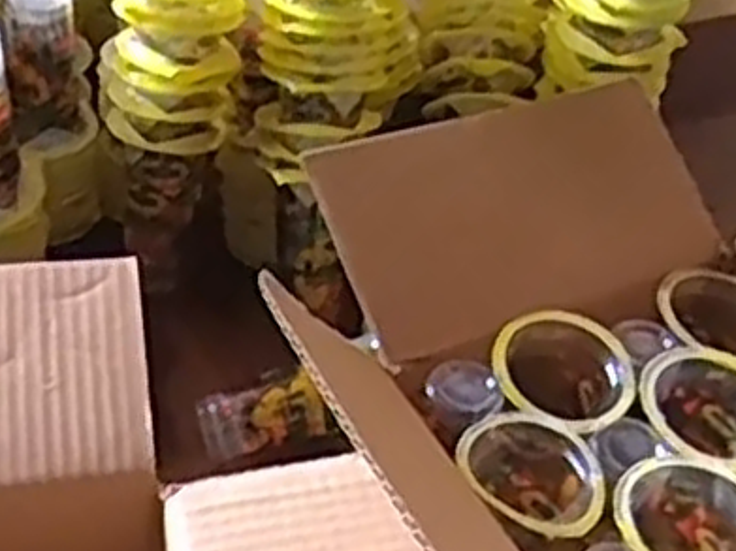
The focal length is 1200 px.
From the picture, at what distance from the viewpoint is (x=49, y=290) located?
57.5 cm

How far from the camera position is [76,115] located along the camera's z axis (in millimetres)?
786

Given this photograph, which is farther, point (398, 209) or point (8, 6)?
point (8, 6)

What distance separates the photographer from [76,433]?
539 mm

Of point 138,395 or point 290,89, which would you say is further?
point 290,89

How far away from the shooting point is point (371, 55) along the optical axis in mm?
709

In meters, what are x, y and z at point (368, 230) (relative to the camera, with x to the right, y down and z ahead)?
(0.000, -0.023, 0.625)

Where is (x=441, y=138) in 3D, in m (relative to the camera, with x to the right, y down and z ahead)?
(0.039, -0.074, 0.652)

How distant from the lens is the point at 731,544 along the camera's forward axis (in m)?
0.594

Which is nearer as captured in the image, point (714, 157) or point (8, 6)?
point (8, 6)

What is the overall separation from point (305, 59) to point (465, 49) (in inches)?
5.75

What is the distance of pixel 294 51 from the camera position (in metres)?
0.691

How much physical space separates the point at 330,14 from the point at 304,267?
0.158 metres

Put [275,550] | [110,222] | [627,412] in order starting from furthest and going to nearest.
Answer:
[110,222]
[627,412]
[275,550]

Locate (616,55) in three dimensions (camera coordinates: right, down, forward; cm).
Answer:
(15.0, -13.3, 73.8)

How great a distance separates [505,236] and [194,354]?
0.228 meters

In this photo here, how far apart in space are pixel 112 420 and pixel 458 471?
0.161 meters

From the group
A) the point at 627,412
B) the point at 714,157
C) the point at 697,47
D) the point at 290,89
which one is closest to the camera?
the point at 627,412

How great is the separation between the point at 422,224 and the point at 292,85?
0.128 m

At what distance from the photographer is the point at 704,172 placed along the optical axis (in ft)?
3.634

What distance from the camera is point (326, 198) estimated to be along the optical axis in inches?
24.64

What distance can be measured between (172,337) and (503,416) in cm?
26.7

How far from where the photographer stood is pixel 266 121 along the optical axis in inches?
28.59
